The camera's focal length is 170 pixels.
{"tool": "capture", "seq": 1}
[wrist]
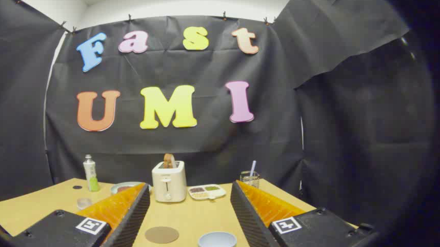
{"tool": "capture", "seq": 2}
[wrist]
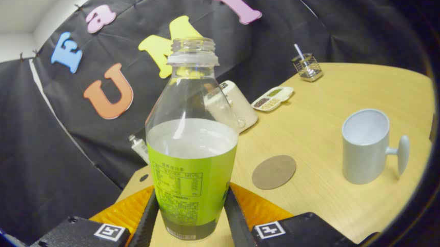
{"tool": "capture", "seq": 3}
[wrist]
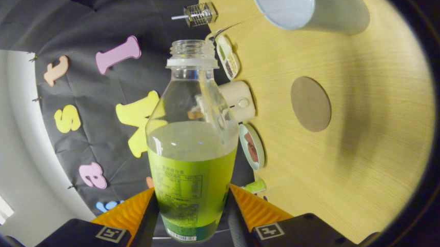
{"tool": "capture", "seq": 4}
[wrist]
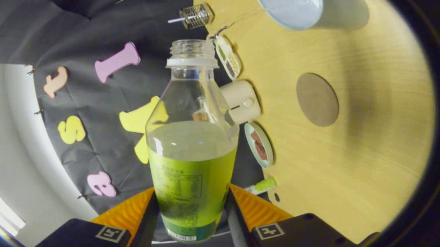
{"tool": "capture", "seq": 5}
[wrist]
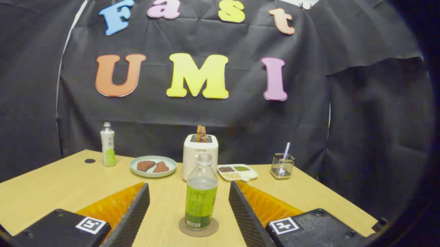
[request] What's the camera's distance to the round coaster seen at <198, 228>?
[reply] about 29.2 centimeters
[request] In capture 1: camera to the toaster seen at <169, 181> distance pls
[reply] about 57.2 centimeters
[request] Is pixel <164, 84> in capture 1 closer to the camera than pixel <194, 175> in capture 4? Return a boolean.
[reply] false
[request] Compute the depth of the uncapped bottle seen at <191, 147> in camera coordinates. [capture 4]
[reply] about 9.0 centimeters
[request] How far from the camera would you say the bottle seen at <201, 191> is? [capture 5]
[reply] about 28.2 centimeters
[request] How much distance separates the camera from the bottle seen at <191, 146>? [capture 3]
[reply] about 9.0 centimeters
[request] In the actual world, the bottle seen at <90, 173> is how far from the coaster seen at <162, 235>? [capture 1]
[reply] about 48.4 centimeters
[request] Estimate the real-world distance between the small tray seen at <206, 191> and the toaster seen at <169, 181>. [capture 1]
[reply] about 19.0 centimeters
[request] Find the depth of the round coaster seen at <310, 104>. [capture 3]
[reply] about 27.5 centimeters
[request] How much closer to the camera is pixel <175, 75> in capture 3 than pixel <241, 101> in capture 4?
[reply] 41.5 centimeters
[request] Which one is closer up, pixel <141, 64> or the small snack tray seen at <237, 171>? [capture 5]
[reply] the small snack tray seen at <237, 171>
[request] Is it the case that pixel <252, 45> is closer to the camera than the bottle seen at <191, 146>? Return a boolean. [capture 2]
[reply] false
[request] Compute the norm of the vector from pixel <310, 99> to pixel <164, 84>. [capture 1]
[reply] about 96.3 centimeters
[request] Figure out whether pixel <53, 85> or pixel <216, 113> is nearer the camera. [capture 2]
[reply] pixel <216, 113>
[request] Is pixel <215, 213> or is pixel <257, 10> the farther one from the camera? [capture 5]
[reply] pixel <257, 10>
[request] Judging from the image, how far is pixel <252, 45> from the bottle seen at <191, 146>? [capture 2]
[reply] about 85.5 centimeters
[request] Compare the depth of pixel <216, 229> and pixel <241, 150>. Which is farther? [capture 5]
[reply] pixel <241, 150>
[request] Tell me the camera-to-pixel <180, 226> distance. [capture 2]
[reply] about 11.3 centimeters
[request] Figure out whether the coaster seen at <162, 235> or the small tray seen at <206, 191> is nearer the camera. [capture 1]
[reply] the coaster
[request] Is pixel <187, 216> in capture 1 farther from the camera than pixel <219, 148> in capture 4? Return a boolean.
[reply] true
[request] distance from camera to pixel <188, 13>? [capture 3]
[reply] about 44.5 centimeters
